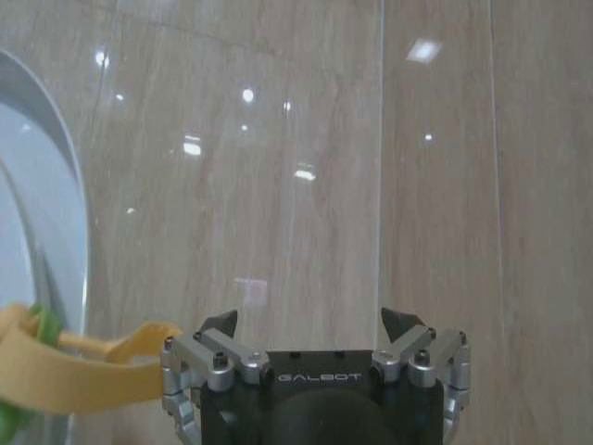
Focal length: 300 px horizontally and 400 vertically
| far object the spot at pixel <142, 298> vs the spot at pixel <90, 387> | The spot at pixel <142, 298> |
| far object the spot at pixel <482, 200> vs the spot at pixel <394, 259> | The spot at pixel <394, 259> |
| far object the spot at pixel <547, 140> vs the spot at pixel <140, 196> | The spot at pixel <140, 196> |
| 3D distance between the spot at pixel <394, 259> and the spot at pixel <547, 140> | 25.4 cm |
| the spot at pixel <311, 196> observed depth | 52.3 cm |
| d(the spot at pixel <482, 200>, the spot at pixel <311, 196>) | 27.6 cm |
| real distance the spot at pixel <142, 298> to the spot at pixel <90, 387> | 36.1 cm |
